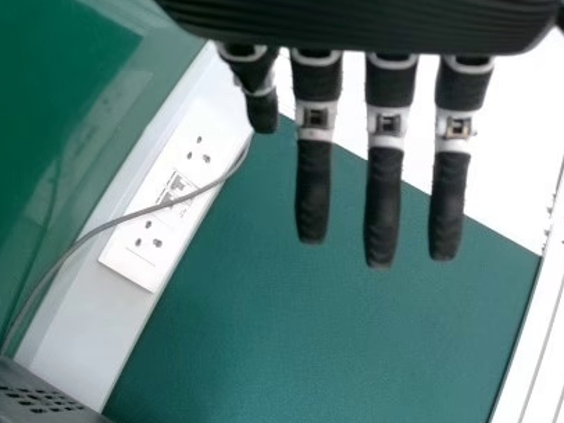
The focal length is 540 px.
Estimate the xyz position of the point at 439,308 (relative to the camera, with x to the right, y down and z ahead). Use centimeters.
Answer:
(16.5, 10.5, 55.9)

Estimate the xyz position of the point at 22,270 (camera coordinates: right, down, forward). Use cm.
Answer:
(-20.2, 4.8, 40.0)

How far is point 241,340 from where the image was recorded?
0.518 meters

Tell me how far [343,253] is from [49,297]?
11.26 inches

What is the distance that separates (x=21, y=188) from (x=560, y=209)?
57.7cm

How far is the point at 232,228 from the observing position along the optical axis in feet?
1.762

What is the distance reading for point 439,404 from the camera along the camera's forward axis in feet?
1.753

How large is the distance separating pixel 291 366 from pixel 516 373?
248 millimetres

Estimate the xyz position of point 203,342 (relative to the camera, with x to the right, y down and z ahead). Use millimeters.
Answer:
(-75, 125, 510)

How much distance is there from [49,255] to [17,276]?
1.63 inches

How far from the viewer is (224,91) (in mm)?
521

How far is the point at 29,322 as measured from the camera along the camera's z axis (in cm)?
43.6

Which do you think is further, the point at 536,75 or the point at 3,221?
the point at 536,75

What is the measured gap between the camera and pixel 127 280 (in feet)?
1.600

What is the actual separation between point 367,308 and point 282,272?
94 millimetres

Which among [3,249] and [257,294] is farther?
[257,294]

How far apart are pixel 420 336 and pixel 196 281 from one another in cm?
23.4

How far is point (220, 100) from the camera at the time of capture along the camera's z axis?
1.699 feet

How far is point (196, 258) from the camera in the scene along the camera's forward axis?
0.524 m

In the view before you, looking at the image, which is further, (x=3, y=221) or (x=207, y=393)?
(x=207, y=393)

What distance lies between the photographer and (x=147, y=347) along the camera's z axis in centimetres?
49.9
